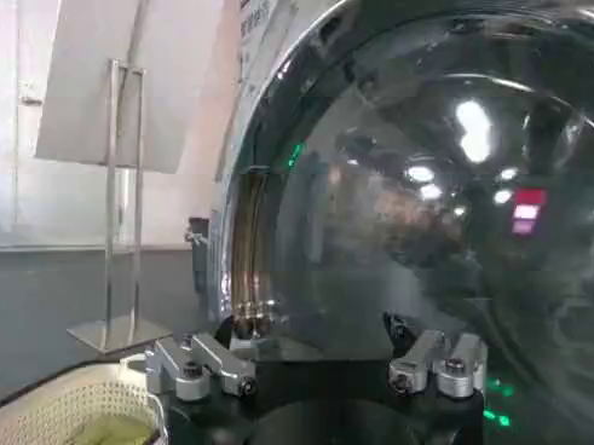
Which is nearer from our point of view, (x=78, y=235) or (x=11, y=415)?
(x=11, y=415)

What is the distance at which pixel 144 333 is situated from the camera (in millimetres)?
1386

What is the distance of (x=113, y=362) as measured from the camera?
2.717ft

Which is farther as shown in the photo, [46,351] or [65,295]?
[65,295]

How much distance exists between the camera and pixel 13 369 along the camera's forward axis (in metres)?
1.129

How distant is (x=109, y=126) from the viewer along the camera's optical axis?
142.1 centimetres

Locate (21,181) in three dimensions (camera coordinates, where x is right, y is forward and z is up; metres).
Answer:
(-1.874, 2.629, 0.275)

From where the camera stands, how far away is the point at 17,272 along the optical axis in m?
2.155

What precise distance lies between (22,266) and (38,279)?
0.370 metres

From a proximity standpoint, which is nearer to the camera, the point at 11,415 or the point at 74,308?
the point at 11,415

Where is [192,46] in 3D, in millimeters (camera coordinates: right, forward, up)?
(-440, 1660, 741)

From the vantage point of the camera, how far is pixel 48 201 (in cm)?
270.5

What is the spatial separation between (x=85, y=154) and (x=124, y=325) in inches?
25.53

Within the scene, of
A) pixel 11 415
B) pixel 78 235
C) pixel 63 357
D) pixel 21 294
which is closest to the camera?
pixel 11 415

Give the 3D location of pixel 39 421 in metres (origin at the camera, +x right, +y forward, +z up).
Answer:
(-0.472, 0.702, -0.364)

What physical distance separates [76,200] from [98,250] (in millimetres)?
394

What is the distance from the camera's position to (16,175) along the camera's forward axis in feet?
8.588

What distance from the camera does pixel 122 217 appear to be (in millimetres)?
2838

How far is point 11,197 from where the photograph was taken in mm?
2606

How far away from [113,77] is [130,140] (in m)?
0.242

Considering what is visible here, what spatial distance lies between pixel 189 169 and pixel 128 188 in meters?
0.513

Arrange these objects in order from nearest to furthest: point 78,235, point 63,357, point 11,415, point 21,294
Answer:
1. point 11,415
2. point 63,357
3. point 21,294
4. point 78,235

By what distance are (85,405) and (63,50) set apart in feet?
3.626
